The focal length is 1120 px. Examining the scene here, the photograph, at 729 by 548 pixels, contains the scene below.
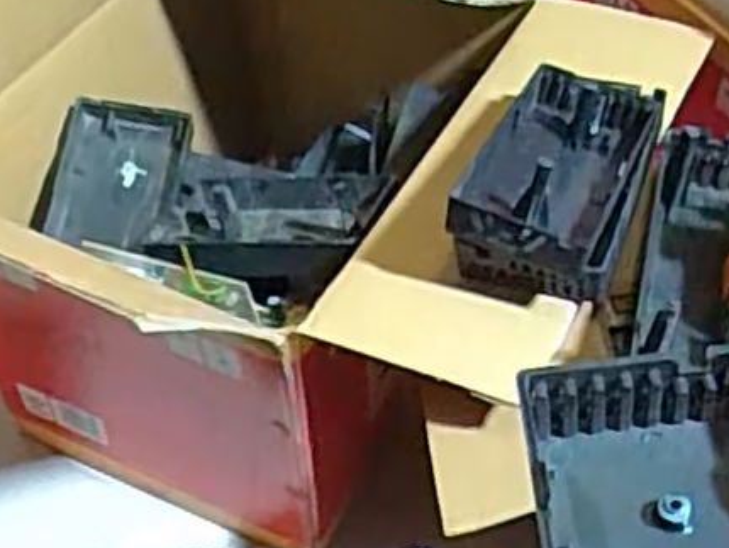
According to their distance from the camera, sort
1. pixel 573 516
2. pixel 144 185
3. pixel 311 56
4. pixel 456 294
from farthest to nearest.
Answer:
pixel 311 56, pixel 144 185, pixel 456 294, pixel 573 516

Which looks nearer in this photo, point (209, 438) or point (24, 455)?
point (209, 438)

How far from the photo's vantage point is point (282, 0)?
90.9 centimetres

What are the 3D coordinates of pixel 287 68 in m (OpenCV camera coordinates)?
(-0.067, -0.179, 0.987)

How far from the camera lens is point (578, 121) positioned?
0.709 metres

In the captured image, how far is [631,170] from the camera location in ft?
2.161

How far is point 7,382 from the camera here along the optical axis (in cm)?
89.6

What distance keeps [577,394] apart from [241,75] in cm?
71.8

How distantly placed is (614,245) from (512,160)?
0.295 ft

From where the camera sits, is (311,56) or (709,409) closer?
(709,409)

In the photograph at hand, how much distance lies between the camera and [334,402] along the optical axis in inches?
32.34

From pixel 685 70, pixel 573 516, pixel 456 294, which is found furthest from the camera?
pixel 685 70

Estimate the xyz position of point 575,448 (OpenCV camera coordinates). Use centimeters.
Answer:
(6.5, 5.4, 34.5)

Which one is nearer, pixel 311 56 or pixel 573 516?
pixel 573 516

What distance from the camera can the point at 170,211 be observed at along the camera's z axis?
32.99 inches

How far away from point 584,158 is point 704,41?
17.8 cm

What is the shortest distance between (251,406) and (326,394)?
0.308ft

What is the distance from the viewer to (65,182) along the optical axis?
86.8 centimetres

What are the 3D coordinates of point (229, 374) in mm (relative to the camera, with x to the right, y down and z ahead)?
(-84, 63, 718)

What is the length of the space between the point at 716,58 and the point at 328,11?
0.311 m

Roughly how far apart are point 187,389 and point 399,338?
0.190 m

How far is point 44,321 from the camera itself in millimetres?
803

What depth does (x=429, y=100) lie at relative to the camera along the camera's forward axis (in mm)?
905
